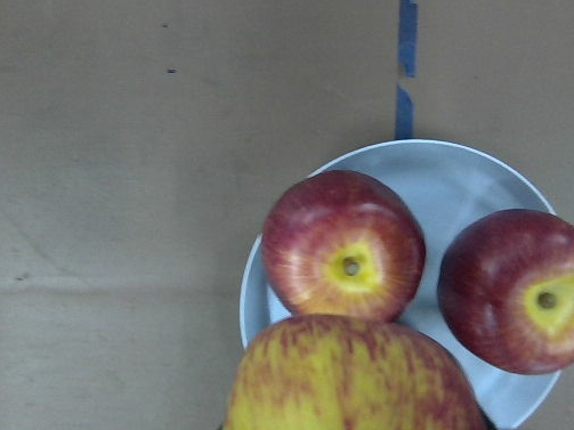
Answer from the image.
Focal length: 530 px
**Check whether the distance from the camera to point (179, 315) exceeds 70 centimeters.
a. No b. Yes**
a

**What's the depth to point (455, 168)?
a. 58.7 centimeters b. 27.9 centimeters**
b

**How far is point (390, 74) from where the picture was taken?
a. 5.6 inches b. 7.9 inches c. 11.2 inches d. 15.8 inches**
c

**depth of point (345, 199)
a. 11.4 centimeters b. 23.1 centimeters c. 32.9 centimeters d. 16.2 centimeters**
b

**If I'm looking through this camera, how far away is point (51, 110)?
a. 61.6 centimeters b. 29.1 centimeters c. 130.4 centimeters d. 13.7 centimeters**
b

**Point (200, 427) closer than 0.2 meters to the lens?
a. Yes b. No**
b

